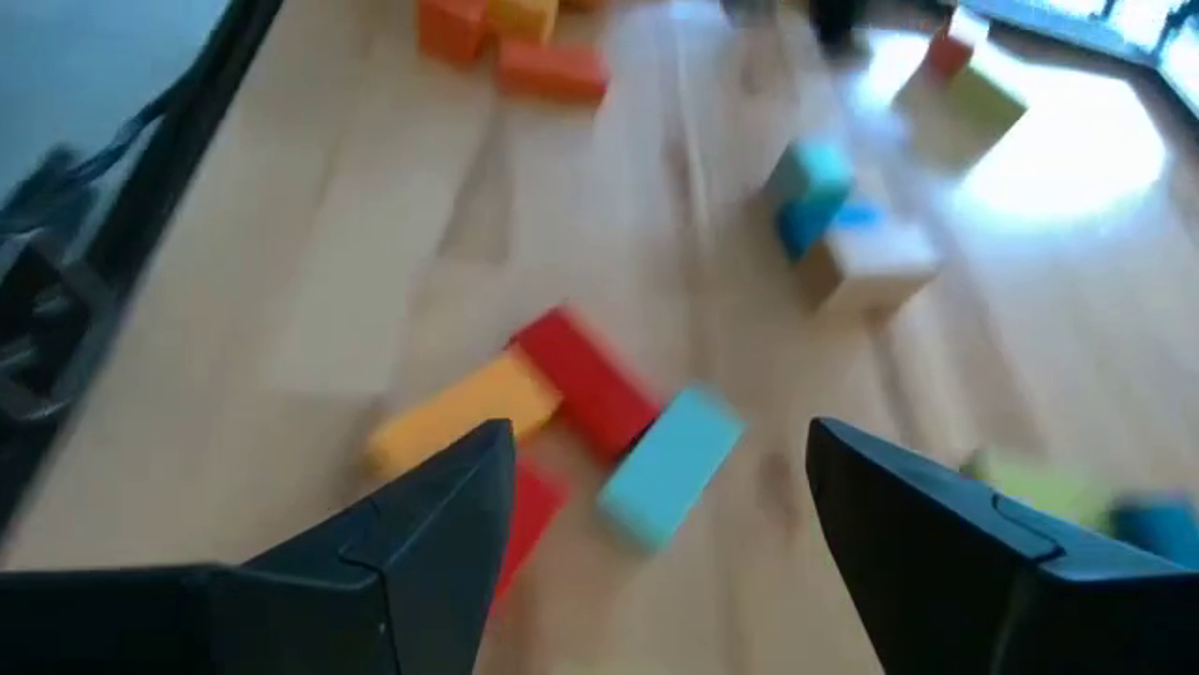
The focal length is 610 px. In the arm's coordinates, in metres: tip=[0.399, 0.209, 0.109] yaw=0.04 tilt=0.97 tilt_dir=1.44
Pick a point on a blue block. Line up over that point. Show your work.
Blue block: pixel (651, 490)
Where the gripper would land: (562, 585)
Offset right in the picture ≈ 0.027 m
Offset up in the picture ≈ 0.030 m
Picture right, in the arm's axes = (cos(yaw), sin(yaw)) = (cos(0.04), sin(0.04)) = (0.999, 0.040)
Picture up, in the arm's axes = (-sin(yaw), cos(yaw)) = (-0.040, 0.999)
Move = offset right × picture right + offset up × picture up = 0.027 × (0.999, 0.040) + 0.030 × (-0.040, 0.999) = (0.026, 0.031) m
Goal = tip + move = (0.399, 0.209) + (0.026, 0.031) = (0.425, 0.240) m
Distance to move = √(0.026² + 0.031²) = 0.040 m
Already lined up (within 0.02 m)? 0.040 ≥ 0.02, so no
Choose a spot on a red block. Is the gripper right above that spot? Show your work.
Red block: pixel (609, 405)
Where the gripper would land: (562, 585)
Offset right in the picture ≈ 0.012 m
Offset up in the picture ≈ 0.061 m
Picture right, in the arm's axes = (cos(yaw), sin(yaw)) = (cos(0.04), sin(0.04)) = (0.999, 0.040)
Picture up, in the arm's axes = (-sin(yaw), cos(yaw)) = (-0.040, 0.999)
Move = offset right × picture right + offset up × picture up = 0.012 × (0.999, 0.040) + 0.061 × (-0.040, 0.999) = (0.010, 0.061) m
Goal = tip + move = (0.399, 0.209) + (0.010, 0.061) = (0.409, 0.270) m
Distance to move = √(0.010² + 0.061²) = 0.062 m
Lined up (within 0.02 m)? 0.062 ≥ 0.02, so no
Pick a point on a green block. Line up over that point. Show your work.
Green block: pixel (1055, 490)
Where the gripper would land: (562, 585)
Offset right in the picture ≈ 0.214 m
Offset up in the picture ≈ 0.047 m
Picture right, in the arm's axes = (cos(yaw), sin(yaw)) = (cos(0.04), sin(0.04)) = (0.999, 0.040)
Picture up, in the arm's axes = (-sin(yaw), cos(yaw)) = (-0.040, 0.999)
Move = offset right × picture right + offset up × picture up = 0.214 × (0.999, 0.040) + 0.047 × (-0.040, 0.999) = (0.212, 0.056) m
Goal = tip + move = (0.399, 0.209) + (0.212, 0.056) = (0.611, 0.265) m
Distance to move = √(0.212² + 0.056²) = 0.219 m
Already lined up (within 0.02 m)? 0.219 ≥ 0.02, so no
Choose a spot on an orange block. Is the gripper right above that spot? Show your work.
Orange block: pixel (551, 72)
Where the gripper would land: (562, 585)
Offset right in the picture ≈ -0.021 m
Offset up in the picture ≈ 0.254 m
Picture right, in the arm's axes = (cos(yaw), sin(yaw)) = (cos(0.04), sin(0.04)) = (0.999, 0.040)
Picture up, in the arm's axes = (-sin(yaw), cos(yaw)) = (-0.040, 0.999)
Move = offset right × picture right + offset up × picture up = -0.021 × (0.999, 0.040) + 0.254 × (-0.040, 0.999) = (-0.031, 0.253) m
Goal = tip + move = (0.399, 0.209) + (-0.031, 0.253) = (0.368, 0.462) m
Distance to move = √((-0.031)² + 0.253²) = 0.255 m
Lined up (within 0.02 m)? 0.255 ≥ 0.02, so no
